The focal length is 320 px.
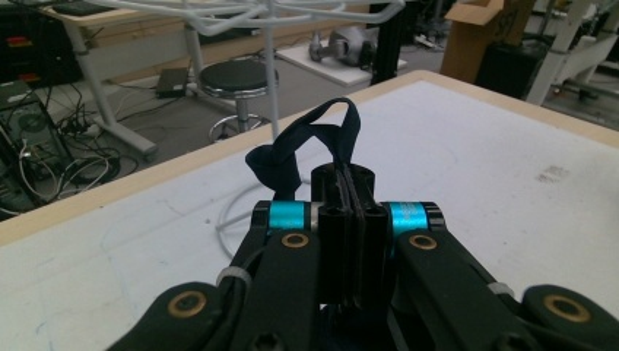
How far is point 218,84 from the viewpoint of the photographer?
47.50 inches

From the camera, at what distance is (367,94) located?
0.633 metres

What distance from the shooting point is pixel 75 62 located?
218.9cm

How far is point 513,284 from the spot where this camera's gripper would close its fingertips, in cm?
24.9

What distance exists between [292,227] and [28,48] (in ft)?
9.048

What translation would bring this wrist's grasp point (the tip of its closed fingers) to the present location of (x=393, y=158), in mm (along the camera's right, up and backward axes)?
(102, 30, -311)

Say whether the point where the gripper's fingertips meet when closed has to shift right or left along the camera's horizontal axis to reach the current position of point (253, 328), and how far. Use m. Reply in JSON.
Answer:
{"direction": "left", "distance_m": 0.018}

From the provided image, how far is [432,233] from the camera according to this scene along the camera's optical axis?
7.5cm

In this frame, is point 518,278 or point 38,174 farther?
point 38,174

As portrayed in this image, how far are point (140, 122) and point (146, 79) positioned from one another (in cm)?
67.4

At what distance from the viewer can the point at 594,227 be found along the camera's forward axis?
32.9 cm

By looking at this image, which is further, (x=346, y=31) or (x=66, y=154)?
(x=346, y=31)

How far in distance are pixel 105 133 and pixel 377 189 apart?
70.35 inches

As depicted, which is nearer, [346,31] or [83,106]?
[83,106]

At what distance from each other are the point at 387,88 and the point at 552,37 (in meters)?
3.180

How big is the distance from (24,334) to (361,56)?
8.007ft

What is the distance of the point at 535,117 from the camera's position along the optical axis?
0.548 metres

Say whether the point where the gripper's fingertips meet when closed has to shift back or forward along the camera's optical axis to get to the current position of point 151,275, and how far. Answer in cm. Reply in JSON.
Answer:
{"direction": "forward", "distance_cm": 16.5}

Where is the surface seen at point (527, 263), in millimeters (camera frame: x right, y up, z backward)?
(202, -82, -292)

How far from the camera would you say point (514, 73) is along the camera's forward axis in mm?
1867

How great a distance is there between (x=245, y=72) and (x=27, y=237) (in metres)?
1.090

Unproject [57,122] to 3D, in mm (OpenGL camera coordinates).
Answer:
(-1429, 303, -1781)

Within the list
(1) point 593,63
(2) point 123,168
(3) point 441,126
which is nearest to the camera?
(3) point 441,126

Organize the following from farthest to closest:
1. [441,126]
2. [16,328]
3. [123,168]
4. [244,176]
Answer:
[123,168] > [441,126] > [244,176] > [16,328]

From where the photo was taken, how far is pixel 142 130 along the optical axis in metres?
1.772

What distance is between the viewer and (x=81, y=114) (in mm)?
1780

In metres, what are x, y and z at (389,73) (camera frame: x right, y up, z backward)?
(0.404, 0.518, -1.614)
